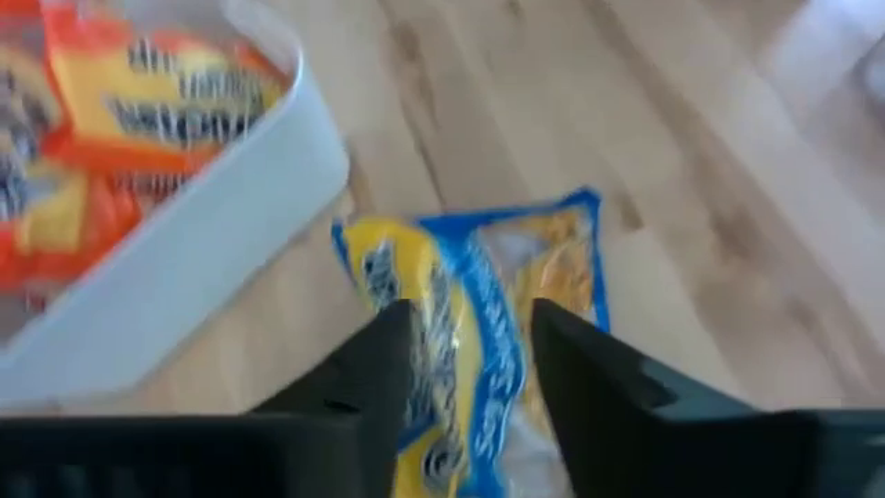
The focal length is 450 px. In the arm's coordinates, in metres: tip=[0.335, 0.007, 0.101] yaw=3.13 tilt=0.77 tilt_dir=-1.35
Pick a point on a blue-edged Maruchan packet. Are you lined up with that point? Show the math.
Blue-edged Maruchan packet: pixel (476, 325)
Where the gripper would land if lowered vertically: (507, 364)
Error right in the image ≈ -0.010 m
Error up in the image ≈ 0.014 m
Image right, in the arm's axes = (cos(yaw), sin(yaw)) = (cos(3.13), sin(3.13)) = (-1.000, 0.012)
Image up, in the arm's axes = (-sin(yaw), cos(yaw)) = (-0.012, -1.000)
Move = error right * image right + error up * image up = -0.010 * (-1.000, 0.012) + 0.014 * (-0.012, -1.000) = (0.010, -0.014) m
Target = tip + move = (0.335, 0.007) + (0.010, -0.014) = (0.345, -0.007) m
Distance to move = sqrt(0.010^2 + (-0.014)^2) = 0.017 m
Lined up (within 0.02 m)? 0.017 < 0.02, so yes
